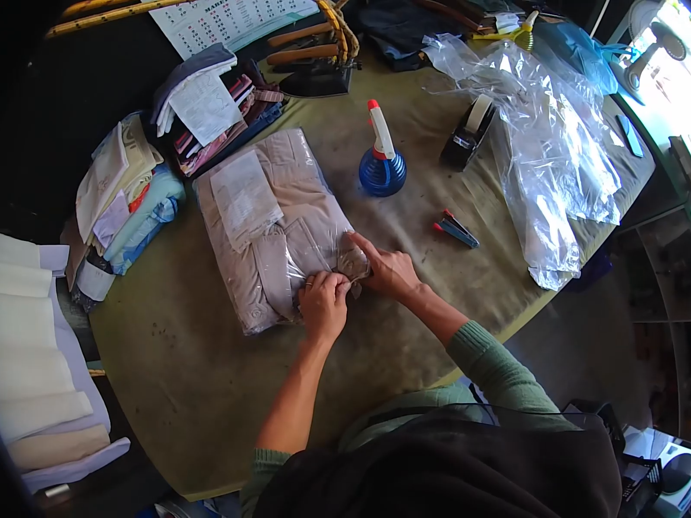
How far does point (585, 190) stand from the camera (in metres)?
0.396

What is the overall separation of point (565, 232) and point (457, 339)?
34.6cm

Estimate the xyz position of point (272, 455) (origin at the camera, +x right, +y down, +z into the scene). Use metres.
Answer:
(-0.098, 0.236, 0.251)

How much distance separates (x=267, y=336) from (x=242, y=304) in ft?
0.304

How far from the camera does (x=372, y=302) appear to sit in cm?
47.3

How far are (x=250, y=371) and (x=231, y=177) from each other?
373 millimetres

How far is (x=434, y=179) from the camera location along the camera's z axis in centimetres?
49.4

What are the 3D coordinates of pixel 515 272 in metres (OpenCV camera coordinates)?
(0.325, 0.022, 0.436)

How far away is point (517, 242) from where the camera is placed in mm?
442

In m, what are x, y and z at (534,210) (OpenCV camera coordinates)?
(0.379, -0.105, 0.436)

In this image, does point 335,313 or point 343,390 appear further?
point 343,390

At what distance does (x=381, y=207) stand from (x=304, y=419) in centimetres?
38.6

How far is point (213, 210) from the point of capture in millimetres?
457

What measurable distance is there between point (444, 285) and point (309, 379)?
285mm

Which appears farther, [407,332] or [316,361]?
[407,332]

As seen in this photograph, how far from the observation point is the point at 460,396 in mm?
400

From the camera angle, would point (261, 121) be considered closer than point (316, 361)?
No

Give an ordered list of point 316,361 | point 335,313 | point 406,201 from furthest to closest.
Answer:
point 406,201 → point 335,313 → point 316,361

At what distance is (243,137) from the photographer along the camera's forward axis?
54.5 centimetres

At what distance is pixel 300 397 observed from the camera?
319 mm

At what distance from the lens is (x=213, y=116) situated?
0.441m

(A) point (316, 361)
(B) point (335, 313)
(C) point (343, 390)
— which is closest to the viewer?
(A) point (316, 361)

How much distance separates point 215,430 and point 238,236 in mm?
421
